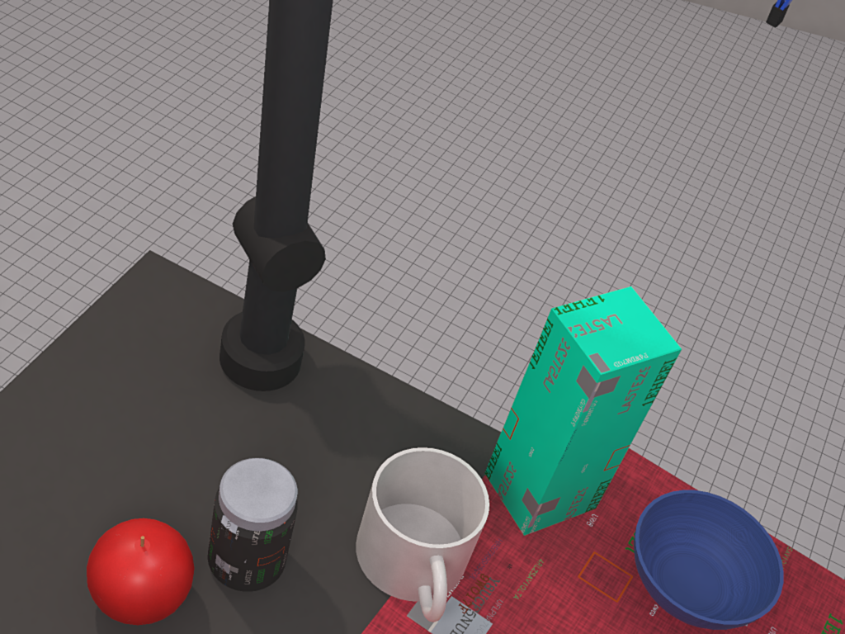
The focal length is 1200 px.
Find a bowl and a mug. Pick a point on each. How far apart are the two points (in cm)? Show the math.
Bowl: at (707, 560), depth ≈ 101.1 cm
Mug: at (424, 513), depth ≈ 98.7 cm
Gap across the image ≈ 24.2 cm
Depth gap = 101.1 − 98.7 = 2.4 cm
Total distance = √(gap across the image² + depth gap²) = √(24.2² + 2.4²) = 24.3 cm
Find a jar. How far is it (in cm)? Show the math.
Location: (252, 524)
Edges: (212, 516), (291, 532)
Size in the image = √((291 − 212)² + (532 − 516)²) = 81 px
True size ≈ 5.8 cm
Depth = focal length × true size ÷ size in the image = 1200 × 5.8 ÷ 81 = 85.9 cm
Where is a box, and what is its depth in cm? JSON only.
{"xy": [579, 407], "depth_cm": 87.9}
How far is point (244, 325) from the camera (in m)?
1.018
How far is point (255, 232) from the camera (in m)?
0.941
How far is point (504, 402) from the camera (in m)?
2.034
